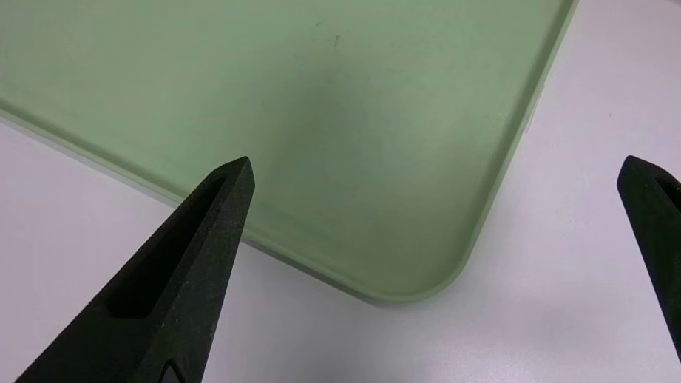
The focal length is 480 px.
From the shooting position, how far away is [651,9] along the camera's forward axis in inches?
10.06

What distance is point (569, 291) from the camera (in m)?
0.22

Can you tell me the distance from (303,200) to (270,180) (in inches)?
0.78

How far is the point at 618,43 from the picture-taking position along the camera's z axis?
0.25m

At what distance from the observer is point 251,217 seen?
24.1 centimetres

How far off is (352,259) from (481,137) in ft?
0.30

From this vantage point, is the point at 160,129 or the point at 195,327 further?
the point at 160,129

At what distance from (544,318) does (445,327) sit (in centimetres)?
4.8

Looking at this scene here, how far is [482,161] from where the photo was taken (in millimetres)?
239

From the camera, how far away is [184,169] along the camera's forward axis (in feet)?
0.82

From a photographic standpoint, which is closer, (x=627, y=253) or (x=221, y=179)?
(x=221, y=179)

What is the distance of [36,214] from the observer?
251 millimetres

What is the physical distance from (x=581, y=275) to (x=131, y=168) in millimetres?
229

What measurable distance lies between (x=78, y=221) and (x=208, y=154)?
0.07 metres

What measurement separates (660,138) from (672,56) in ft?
0.17

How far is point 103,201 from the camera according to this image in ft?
0.82

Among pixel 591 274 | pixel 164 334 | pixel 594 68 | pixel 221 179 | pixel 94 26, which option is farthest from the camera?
pixel 94 26

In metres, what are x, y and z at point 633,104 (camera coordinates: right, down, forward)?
(0.158, -0.047, 0.242)

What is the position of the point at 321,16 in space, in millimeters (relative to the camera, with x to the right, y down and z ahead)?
(-10, -96, 266)

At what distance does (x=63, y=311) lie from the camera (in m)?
0.24

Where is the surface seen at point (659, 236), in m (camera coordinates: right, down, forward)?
(0.067, 0.010, 0.093)

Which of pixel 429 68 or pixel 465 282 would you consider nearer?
pixel 465 282

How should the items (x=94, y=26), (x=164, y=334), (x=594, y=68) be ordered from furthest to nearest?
(x=94, y=26) > (x=594, y=68) > (x=164, y=334)
